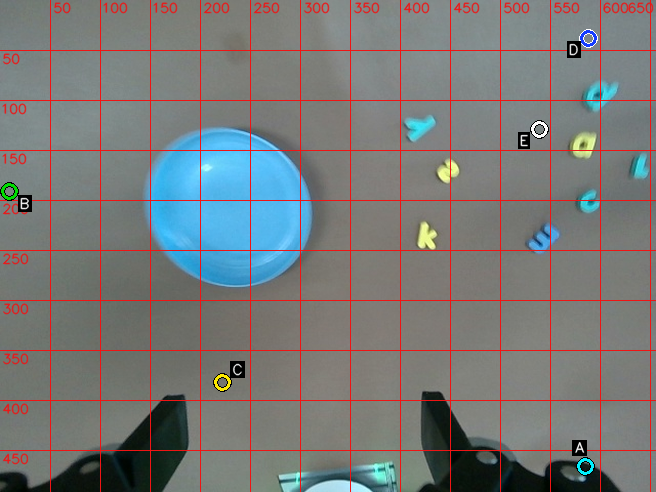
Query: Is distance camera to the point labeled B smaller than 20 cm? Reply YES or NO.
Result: NO
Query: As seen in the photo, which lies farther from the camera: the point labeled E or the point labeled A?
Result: the point labeled E
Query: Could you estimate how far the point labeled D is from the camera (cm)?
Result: 43.8 cm
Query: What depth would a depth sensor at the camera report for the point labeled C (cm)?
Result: 59.9 cm
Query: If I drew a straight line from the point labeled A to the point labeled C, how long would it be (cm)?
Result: 57.1 cm
